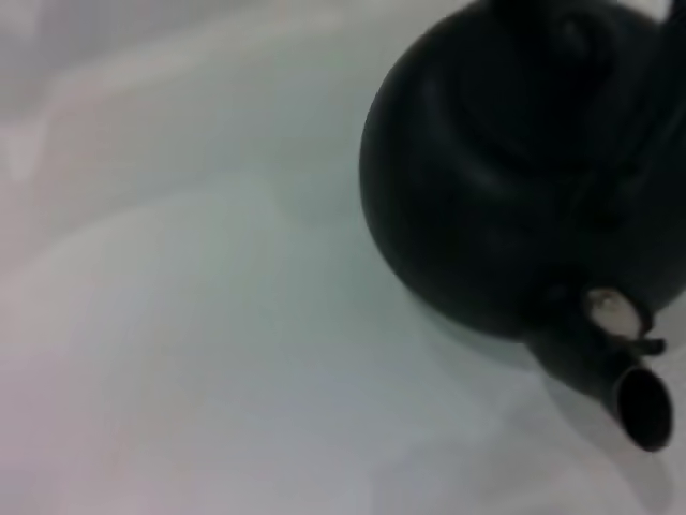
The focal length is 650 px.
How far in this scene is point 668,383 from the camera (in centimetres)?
23.4

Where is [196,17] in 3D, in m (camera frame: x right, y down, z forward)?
(-0.077, -0.121, 0.327)

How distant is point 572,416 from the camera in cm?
22.9

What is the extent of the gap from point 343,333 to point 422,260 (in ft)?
0.17

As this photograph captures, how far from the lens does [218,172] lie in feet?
0.93

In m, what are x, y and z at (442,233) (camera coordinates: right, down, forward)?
(0.028, -0.008, 0.201)

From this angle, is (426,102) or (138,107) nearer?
(426,102)

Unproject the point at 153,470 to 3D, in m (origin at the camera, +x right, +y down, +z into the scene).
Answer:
(-0.068, 0.073, 0.226)

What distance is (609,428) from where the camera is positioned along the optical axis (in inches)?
8.93

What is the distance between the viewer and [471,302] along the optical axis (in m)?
0.21

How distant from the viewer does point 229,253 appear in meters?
0.26

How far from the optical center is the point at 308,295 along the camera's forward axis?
10.01 inches

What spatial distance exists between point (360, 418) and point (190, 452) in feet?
0.20

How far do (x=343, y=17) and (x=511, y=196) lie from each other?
0.578 feet

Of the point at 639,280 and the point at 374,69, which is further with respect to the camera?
the point at 374,69

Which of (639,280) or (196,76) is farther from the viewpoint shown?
(196,76)

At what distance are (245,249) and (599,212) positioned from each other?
0.456 ft

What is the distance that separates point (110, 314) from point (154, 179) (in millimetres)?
63

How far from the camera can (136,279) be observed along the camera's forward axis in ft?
0.85

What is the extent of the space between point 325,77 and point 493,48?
0.410ft

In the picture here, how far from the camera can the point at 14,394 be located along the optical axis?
240 mm
